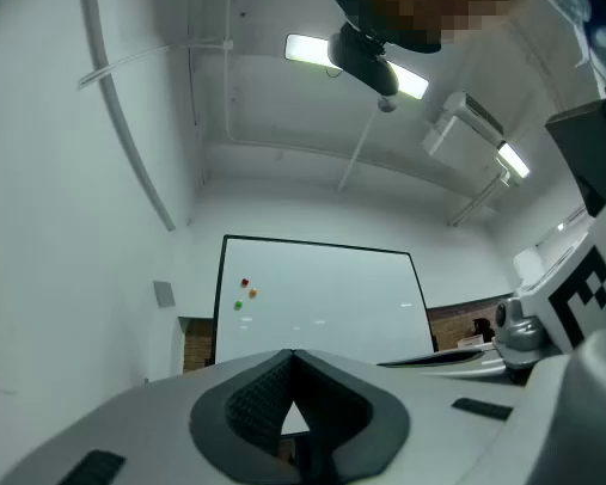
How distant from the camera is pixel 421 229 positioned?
94.82 inches

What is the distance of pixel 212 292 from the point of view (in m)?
1.322

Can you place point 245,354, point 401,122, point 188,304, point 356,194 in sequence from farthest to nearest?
point 356,194 > point 401,122 > point 188,304 > point 245,354

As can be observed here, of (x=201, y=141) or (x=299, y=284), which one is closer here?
(x=299, y=284)

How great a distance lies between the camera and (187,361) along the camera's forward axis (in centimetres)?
107.5

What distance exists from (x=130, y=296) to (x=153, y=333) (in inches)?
15.18

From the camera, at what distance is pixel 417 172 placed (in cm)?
237.0

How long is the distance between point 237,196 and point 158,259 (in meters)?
1.080

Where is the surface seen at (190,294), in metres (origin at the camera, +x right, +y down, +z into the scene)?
(-0.908, 0.406, 1.260)

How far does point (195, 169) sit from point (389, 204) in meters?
2.521

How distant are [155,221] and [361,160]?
2.226 meters

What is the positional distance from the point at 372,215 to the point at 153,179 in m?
2.277

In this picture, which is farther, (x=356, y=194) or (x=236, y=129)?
(x=356, y=194)

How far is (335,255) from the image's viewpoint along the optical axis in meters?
0.970

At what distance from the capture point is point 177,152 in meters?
1.250

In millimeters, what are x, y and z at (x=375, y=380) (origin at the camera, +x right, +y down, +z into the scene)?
(31, 55, 58)

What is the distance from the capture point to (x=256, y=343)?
62.3 cm

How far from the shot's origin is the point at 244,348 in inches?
23.62

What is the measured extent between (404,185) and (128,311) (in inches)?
128.46

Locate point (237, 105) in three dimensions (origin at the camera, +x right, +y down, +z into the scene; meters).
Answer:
(-0.637, -1.412, 1.565)

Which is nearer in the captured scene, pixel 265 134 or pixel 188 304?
pixel 188 304

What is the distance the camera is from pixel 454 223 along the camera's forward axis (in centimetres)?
279.5

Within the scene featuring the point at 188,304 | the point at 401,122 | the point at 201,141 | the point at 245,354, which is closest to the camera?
the point at 245,354
